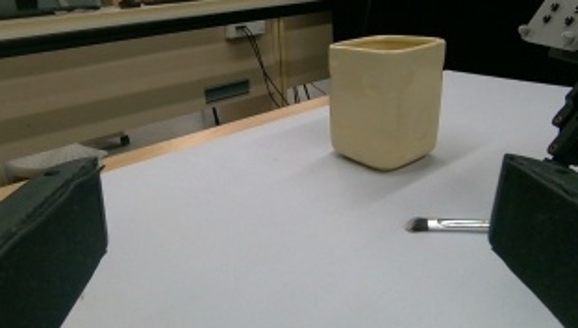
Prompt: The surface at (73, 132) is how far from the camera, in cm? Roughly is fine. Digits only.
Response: 134

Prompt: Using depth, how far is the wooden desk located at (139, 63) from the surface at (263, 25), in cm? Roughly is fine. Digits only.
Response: 54

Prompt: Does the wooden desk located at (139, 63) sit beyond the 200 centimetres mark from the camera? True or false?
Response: false

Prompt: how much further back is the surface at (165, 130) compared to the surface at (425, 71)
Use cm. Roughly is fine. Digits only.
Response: 200

